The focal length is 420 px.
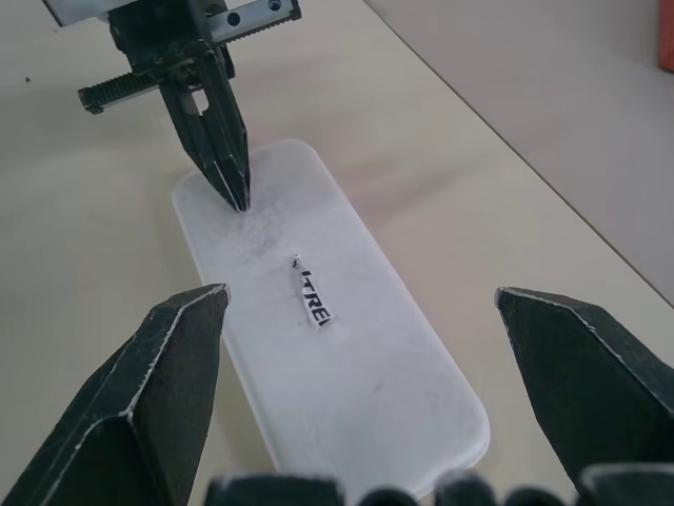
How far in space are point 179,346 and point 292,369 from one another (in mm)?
129

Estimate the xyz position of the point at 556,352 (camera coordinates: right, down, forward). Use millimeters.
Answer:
(42, 19, 78)

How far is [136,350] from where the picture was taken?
65mm

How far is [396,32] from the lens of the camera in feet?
1.162

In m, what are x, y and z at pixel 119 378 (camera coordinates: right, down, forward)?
(-0.031, 0.018, 0.061)

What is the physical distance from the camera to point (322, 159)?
0.266 meters

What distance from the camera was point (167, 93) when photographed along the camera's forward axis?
0.195 meters

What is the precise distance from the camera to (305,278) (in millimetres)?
215

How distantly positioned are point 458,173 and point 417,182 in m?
0.030

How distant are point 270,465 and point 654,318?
0.211 meters

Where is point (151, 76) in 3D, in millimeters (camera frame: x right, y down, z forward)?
(-83, -81, 189)

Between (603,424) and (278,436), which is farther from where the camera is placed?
(278,436)

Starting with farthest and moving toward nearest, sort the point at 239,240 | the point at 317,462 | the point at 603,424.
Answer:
the point at 239,240 > the point at 317,462 > the point at 603,424

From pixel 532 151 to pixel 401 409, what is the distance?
0.203 m

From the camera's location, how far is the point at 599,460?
0.222 feet

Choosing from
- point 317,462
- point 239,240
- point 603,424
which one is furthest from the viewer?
point 239,240

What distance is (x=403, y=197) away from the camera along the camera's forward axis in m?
0.253

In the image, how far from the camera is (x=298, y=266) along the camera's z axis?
0.218m

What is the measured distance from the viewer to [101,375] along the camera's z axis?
0.203ft

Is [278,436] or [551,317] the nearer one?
[551,317]

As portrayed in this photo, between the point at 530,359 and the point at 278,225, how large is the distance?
0.165m

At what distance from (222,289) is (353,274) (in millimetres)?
123

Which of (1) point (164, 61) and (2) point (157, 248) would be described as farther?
(2) point (157, 248)
